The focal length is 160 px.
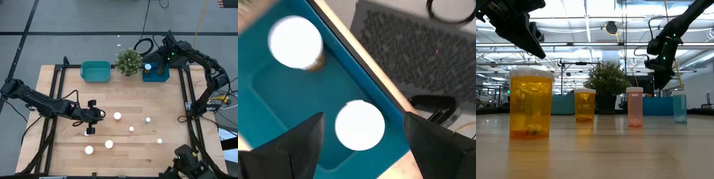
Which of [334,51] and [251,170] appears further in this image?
[334,51]

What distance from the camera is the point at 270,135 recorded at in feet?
0.575

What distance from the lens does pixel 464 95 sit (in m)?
0.524

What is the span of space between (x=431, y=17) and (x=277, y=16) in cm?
114.3

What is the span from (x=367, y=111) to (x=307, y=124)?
2.51 inches

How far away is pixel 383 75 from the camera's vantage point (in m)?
0.227

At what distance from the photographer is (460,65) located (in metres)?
0.523

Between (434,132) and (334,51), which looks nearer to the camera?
(434,132)

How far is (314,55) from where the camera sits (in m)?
0.142

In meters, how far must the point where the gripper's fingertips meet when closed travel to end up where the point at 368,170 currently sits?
0.101

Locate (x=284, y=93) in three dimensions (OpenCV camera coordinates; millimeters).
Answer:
(-96, 5, 208)

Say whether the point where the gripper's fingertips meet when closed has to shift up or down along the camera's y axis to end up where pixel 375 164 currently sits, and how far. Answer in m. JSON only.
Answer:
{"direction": "down", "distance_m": 0.066}

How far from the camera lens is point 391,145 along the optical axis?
0.611 ft

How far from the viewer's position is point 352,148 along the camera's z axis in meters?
0.134

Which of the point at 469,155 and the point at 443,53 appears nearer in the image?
the point at 469,155

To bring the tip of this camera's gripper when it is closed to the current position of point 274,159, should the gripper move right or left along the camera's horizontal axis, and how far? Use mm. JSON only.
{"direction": "left", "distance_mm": 29}

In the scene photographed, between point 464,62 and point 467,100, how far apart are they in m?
0.118

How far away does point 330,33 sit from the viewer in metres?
0.146

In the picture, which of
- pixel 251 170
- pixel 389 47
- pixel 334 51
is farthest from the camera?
pixel 389 47

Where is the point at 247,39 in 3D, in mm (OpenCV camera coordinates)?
(-106, -49, 149)

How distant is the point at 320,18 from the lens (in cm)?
14.5

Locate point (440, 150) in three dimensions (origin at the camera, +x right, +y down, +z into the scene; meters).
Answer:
(0.036, 0.027, 0.071)

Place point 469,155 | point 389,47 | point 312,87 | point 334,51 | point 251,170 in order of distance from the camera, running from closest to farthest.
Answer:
point 251,170
point 469,155
point 334,51
point 312,87
point 389,47

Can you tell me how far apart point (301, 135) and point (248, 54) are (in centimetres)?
14.8

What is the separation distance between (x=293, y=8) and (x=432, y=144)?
6.28 inches

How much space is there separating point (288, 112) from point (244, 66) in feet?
0.246

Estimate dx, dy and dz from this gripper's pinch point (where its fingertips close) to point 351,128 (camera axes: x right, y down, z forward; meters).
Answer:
(-0.009, 0.013, 0.025)
